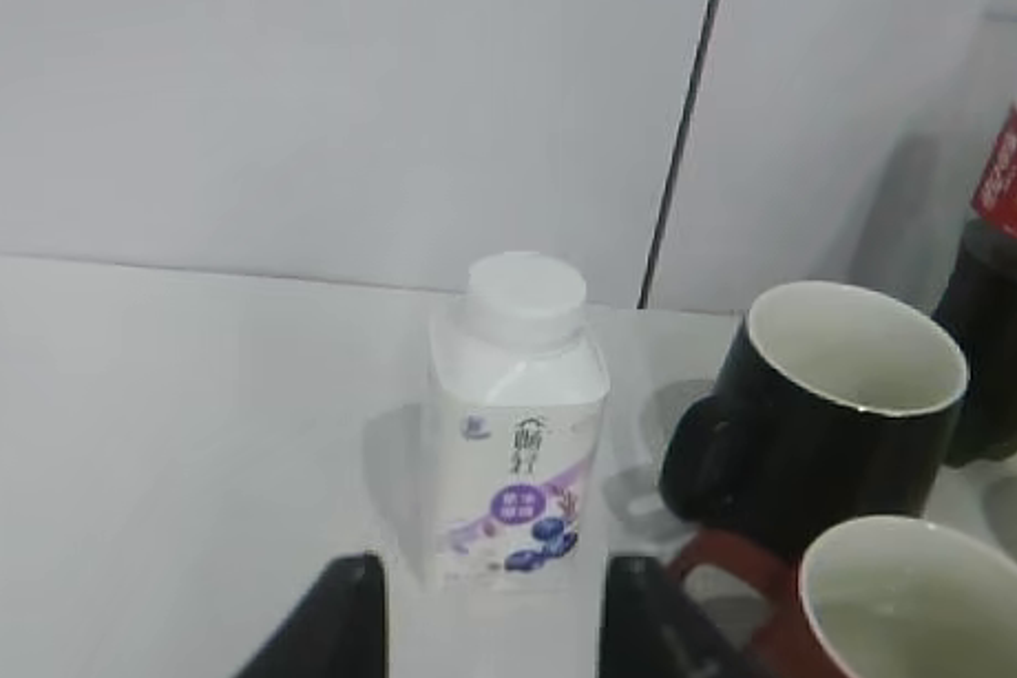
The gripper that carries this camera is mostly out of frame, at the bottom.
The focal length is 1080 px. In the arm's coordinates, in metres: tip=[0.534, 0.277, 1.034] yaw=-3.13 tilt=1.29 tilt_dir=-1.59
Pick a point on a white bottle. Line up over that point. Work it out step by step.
White bottle: at (520, 385)
Going straight down, the gripper lands: below the image
Error right in the image ~ 0.027 m
Error up in the image ~ 0.194 m
Image right, in the arm's axes = (cos(yaw), sin(yaw)) = (cos(-3.13), sin(-3.13)) = (-1.000, -0.012)
Image up, in the arm's axes = (-sin(yaw), cos(yaw)) = (0.012, -1.000)
Move = error right * image right + error up * image up = 0.027 * (-1.000, -0.012) + 0.194 * (0.012, -1.000) = (-0.025, -0.194) m
New position = tip + move = (0.534, 0.277) + (-0.025, -0.194) = (0.509, 0.083) m
Distance to move = sqrt((-0.025)**2 + (-0.194)**2) = 0.196 m
Lined up before the move (within 0.02 m)? 0.196 >= 0.02, so no
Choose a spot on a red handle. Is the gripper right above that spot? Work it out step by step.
Red handle: at (721, 551)
Going straight down, the gripper lands: below the image
Error right in the image ~ 0.119 m
Error up in the image ~ 0.214 m
Image right, in the arm's axes = (cos(yaw), sin(yaw)) = (cos(-3.13), sin(-3.13)) = (-1.000, -0.012)
Image up, in the arm's axes = (-sin(yaw), cos(yaw)) = (0.012, -1.000)
Move = error right * image right + error up * image up = 0.119 * (-1.000, -0.012) + 0.214 * (0.012, -1.000) = (-0.116, -0.215) m
New position = tip + move = (0.534, 0.277) + (-0.116, -0.215) = (0.418, 0.062) m
Distance to move = sqrt((-0.116)**2 + (-0.215)**2) = 0.244 m
Lined up (within 0.02 m)? 0.244 >= 0.02, so no
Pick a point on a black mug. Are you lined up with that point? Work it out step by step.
Black mug: at (825, 422)
Going straight down, the gripper lands: below the image
Error right in the image ~ 0.138 m
Error up in the image ~ 0.213 m
Image right, in the arm's axes = (cos(yaw), sin(yaw)) = (cos(-3.13), sin(-3.13)) = (-1.000, -0.012)
Image up, in the arm's axes = (-sin(yaw), cos(yaw)) = (0.012, -1.000)
Move = error right * image right + error up * image up = 0.138 * (-1.000, -0.012) + 0.213 * (0.012, -1.000) = (-0.135, -0.215) m
New position = tip + move = (0.534, 0.277) + (-0.135, -0.215) = (0.399, 0.062) m
Distance to move = sqrt((-0.135)**2 + (-0.215)**2) = 0.254 m
Lined up (within 0.02 m)? 0.254 >= 0.02, so no
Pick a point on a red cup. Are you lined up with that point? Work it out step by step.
Red cup: at (907, 634)
Going straight down, the gripper lands: below the image
Error right in the image ~ 0.159 m
Error up in the image ~ 0.149 m
Image right, in the arm's axes = (cos(yaw), sin(yaw)) = (cos(-3.13), sin(-3.13)) = (-1.000, -0.012)
Image up, in the arm's axes = (-sin(yaw), cos(yaw)) = (0.012, -1.000)
Move = error right * image right + error up * image up = 0.159 * (-1.000, -0.012) + 0.149 * (0.012, -1.000) = (-0.157, -0.151) m
New position = tip + move = (0.534, 0.277) + (-0.157, -0.151) = (0.377, 0.126) m
Distance to move = sqrt((-0.157)**2 + (-0.151)**2) = 0.218 m
Lined up (within 0.02 m)? 0.218 >= 0.02, so no
